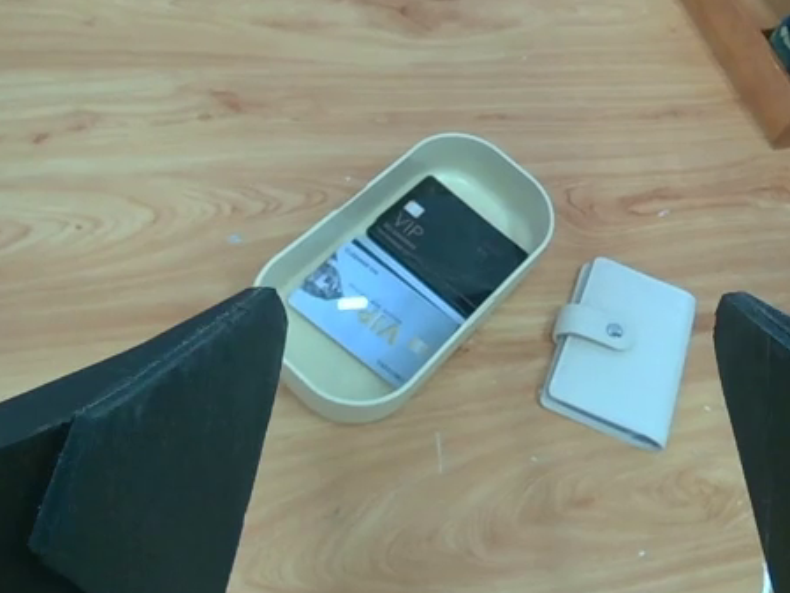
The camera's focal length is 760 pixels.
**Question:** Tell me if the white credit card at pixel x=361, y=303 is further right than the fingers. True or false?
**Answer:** False.

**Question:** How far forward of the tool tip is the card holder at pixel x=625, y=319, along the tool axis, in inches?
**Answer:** 6.6 inches.

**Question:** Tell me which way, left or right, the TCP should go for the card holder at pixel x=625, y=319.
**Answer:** Right.

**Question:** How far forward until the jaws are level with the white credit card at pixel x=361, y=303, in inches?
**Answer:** 6.2 inches.

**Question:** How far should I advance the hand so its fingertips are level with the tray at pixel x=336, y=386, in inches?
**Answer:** 4.3 inches.

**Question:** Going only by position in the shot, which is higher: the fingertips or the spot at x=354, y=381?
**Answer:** The fingertips.

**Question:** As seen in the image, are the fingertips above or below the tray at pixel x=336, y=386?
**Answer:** Above.

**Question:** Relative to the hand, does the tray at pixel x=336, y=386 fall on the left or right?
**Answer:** Left.

